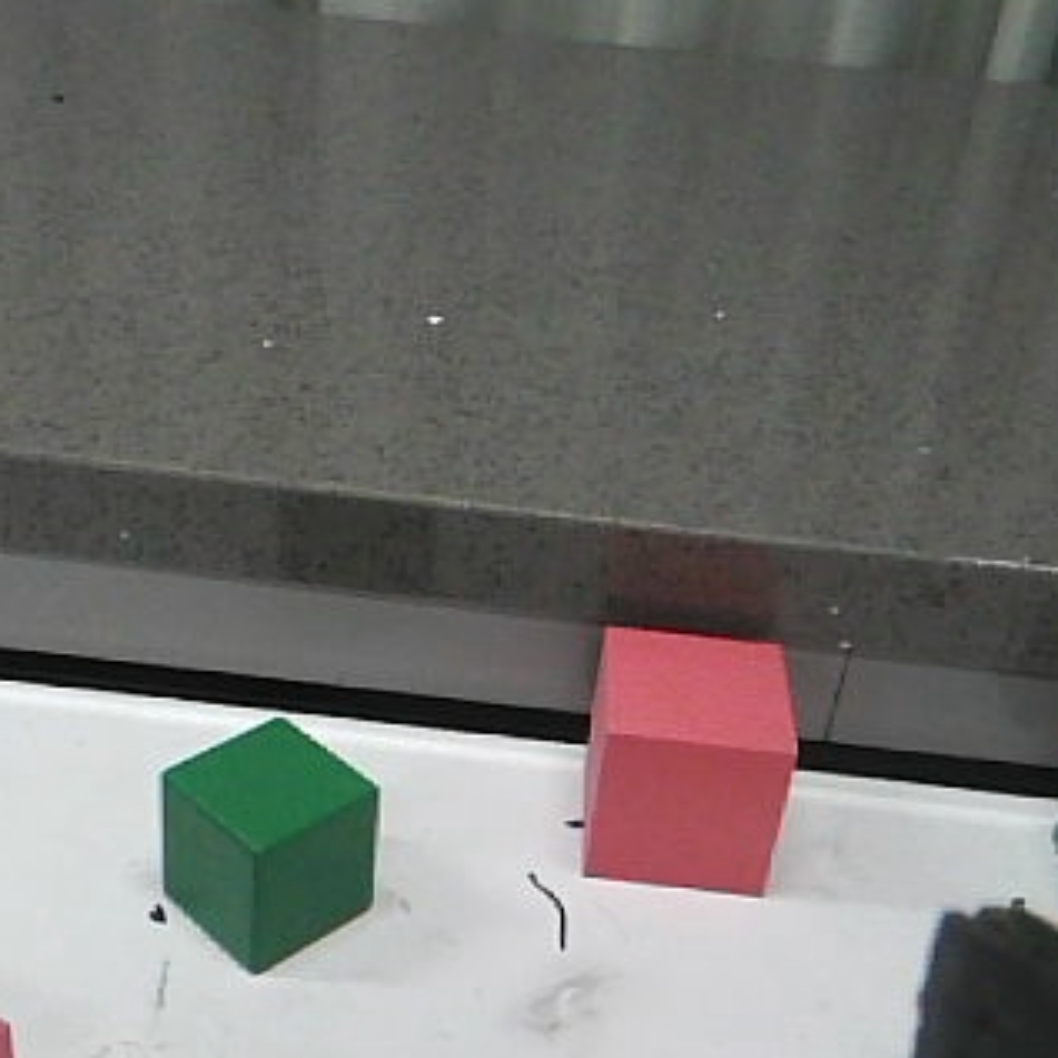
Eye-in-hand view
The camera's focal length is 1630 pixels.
Operator: If the pink cube near (695, 712) were stacked directly on top of the green cube near (265, 819), which way would the pink cube near (695, 712) have to shift sideways in the image: left or right?
Robot: left
Operator: For a viewer looking at a mirror reflection of this photo, which item sits on the left-hand side, the pink cube near (695, 712) or the green cube near (265, 819)?
Robot: the pink cube
